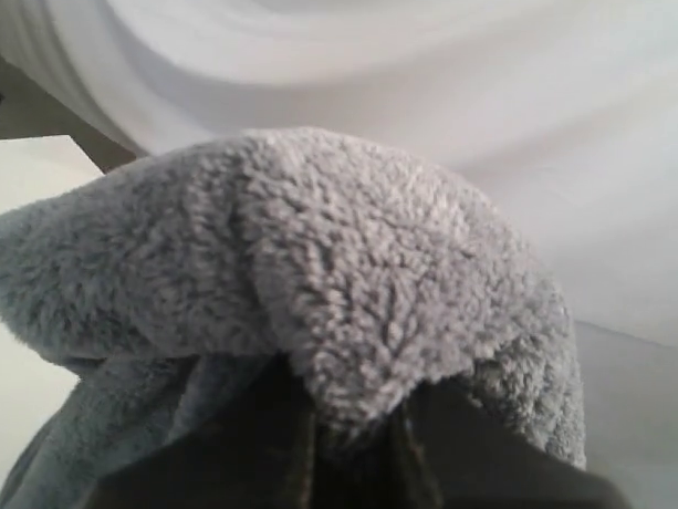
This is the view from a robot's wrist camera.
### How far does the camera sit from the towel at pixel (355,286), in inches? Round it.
3 in

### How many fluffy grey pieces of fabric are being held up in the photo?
One.

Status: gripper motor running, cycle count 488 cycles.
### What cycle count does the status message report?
488 cycles.

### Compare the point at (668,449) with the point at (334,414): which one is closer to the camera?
the point at (334,414)

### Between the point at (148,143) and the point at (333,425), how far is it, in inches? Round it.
60 in

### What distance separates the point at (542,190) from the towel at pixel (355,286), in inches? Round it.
36 in

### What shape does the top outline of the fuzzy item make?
Its top outline is a rounded, arched hump.

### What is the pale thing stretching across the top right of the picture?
It is a white cloth hanging in soft folds.

